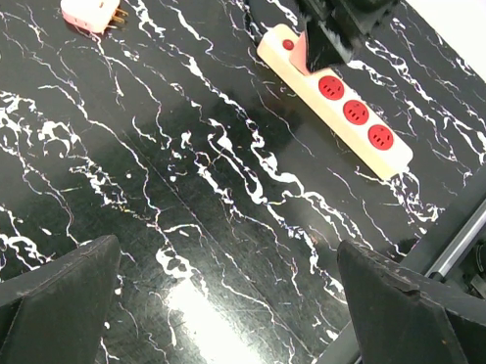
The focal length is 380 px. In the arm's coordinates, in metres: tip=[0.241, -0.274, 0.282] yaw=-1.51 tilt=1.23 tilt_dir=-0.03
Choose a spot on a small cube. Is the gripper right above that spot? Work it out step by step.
Small cube: pixel (89, 4)
Spot straight below the gripper: (168, 306)
Gap right in the picture ≈ -0.121 m
Gap up in the picture ≈ 0.348 m
Picture right, in the arm's axes = (cos(yaw), sin(yaw)) = (cos(-1.51), sin(-1.51)) = (0.061, -0.998)
Picture up, in the arm's axes = (-sin(yaw), cos(yaw)) = (0.998, 0.061)
Move = gap right × picture right + gap up × picture up = -0.121 × (0.061, -0.998) + 0.348 × (0.998, 0.061) = (0.340, 0.142) m
Target = tip + move = (0.241, -0.274) + (0.340, 0.142) = (0.581, -0.132) m
Distance to move = √(0.340² + 0.142²) = 0.368 m
Lined up (within 0.02 m)? 0.368 ≥ 0.02, so no
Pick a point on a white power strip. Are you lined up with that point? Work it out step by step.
White power strip: pixel (322, 90)
Spot straight below the gripper: (168, 306)
Gap right in the picture ≈ 0.174 m
Gap up in the picture ≈ 0.270 m
Picture right, in the arm's axes = (cos(yaw), sin(yaw)) = (cos(-1.51), sin(-1.51)) = (0.061, -0.998)
Picture up, in the arm's axes = (-sin(yaw), cos(yaw)) = (0.998, 0.061)
Move = gap right × picture right + gap up × picture up = 0.174 × (0.061, -0.998) + 0.270 × (0.998, 0.061) = (0.280, -0.157) m
Target = tip + move = (0.241, -0.274) + (0.280, -0.157) = (0.521, -0.431) m
Distance to move = √(0.280² + (-0.157)²) = 0.321 m
Lined up (within 0.02 m)? 0.321 ≥ 0.02, so no
